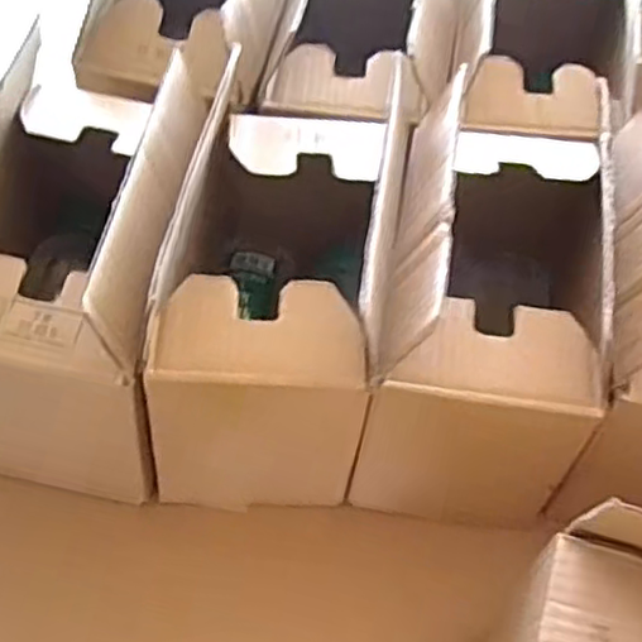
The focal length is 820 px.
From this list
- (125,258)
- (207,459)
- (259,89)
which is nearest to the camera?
(125,258)

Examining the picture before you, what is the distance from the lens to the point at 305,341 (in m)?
0.471

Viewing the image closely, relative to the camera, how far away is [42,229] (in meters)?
0.630

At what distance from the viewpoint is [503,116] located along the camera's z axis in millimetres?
611

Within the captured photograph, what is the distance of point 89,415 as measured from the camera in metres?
0.545

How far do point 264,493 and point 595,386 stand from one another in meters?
0.229

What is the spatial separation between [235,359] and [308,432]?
0.077 meters

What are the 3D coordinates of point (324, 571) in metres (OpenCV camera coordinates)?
(0.002, 0.173, 0.566)

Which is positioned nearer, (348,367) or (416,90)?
(348,367)

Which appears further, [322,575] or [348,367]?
[322,575]

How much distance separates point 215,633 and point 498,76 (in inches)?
17.62

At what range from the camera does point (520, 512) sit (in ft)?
1.768

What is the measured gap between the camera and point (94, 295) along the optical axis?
416 millimetres

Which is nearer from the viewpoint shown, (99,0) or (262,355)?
(262,355)

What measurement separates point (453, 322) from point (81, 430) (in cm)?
25.5

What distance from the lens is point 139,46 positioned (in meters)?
0.608

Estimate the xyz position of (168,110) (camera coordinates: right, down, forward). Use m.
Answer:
(-0.092, -0.127, 0.500)

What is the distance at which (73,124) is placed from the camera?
55.3 centimetres

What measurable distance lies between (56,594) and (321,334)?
0.812 feet

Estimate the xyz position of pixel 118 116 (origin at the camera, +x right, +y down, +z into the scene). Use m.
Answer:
(-0.142, -0.143, 0.576)

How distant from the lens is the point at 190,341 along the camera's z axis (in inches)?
18.19

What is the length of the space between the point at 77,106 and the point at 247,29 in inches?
5.22

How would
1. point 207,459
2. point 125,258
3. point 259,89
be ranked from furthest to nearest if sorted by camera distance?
point 259,89, point 207,459, point 125,258
